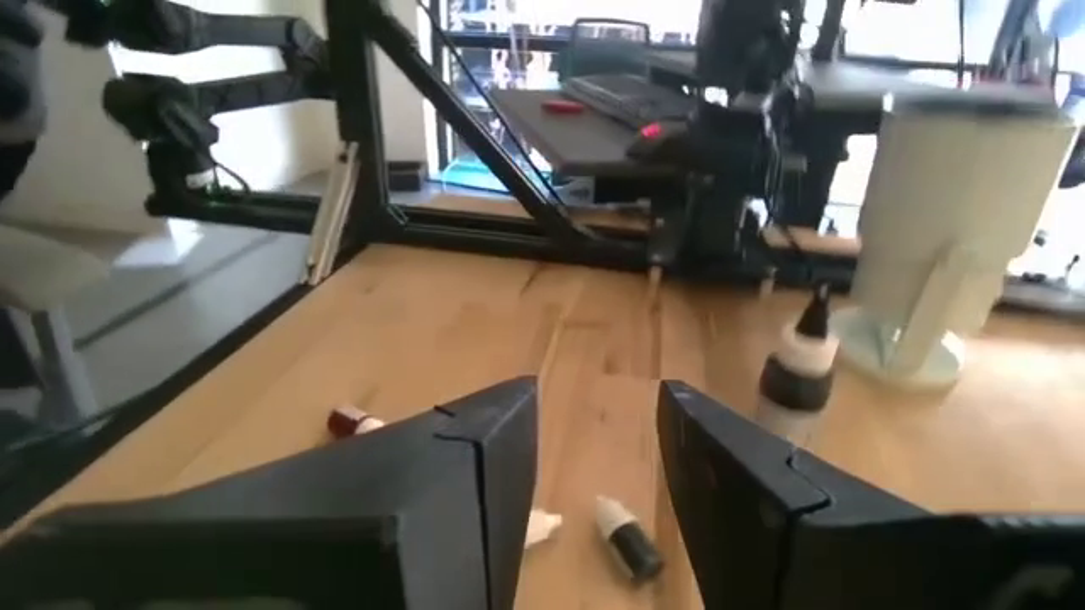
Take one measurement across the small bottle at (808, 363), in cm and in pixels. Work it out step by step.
Actual size ~ 2.8 cm
Opposite edges: (778, 349), (831, 375)
Apparent size = sqrt((831 - 778)**2 + (375 - 349)**2) = 59 px
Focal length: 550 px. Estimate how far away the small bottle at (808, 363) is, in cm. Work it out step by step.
Distance = focal length * actual size / apparent size = 550 * 2.8 / 59 = 26.1 cm
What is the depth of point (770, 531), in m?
0.063
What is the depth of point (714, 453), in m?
0.077
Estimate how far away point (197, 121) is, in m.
0.599
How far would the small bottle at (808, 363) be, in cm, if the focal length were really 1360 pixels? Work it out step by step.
Distance = focal length * actual size / apparent size = 1360 * 2.8 / 59 = 64.5 cm
